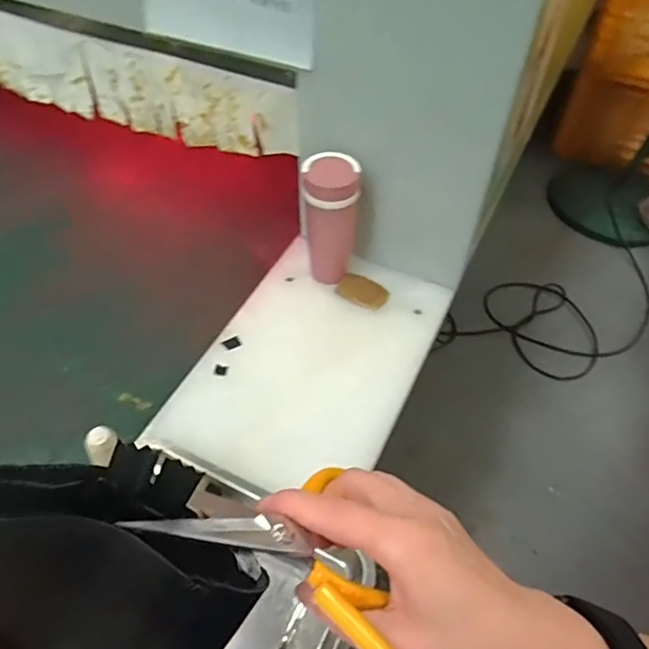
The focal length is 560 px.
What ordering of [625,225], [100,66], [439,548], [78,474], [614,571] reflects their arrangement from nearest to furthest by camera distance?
[78,474] → [439,548] → [100,66] → [614,571] → [625,225]

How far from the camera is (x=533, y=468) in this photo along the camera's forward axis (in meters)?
1.454

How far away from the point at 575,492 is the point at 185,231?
1.180 meters

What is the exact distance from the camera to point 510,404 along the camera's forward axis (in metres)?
1.531

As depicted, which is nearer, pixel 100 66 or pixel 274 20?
pixel 274 20

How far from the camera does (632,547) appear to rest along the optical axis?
4.523 ft

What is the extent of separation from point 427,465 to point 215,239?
85.1 cm

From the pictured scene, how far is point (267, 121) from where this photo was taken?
0.722m

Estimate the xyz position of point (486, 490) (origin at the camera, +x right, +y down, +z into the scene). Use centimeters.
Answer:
(41.3, 42.5, 142.1)

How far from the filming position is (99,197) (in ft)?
3.216

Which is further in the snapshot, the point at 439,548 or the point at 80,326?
the point at 80,326

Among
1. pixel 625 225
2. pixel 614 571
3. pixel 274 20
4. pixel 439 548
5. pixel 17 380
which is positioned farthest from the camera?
pixel 625 225

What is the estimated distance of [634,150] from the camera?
7.065 ft

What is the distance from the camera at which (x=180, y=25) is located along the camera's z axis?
2.150 ft

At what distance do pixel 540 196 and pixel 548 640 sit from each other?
2.053m

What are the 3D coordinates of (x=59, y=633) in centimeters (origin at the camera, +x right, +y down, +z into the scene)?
(-8.7, 10.2, 18.4)

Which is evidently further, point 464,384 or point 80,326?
point 464,384

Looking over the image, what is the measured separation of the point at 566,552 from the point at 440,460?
359 mm

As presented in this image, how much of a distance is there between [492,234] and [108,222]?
1.415 meters

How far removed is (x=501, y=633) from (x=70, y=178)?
99.1 cm

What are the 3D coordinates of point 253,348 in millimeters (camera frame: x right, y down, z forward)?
(-89, 30, 698)

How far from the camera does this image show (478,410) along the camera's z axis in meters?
1.506

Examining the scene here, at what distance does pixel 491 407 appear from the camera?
1.516m
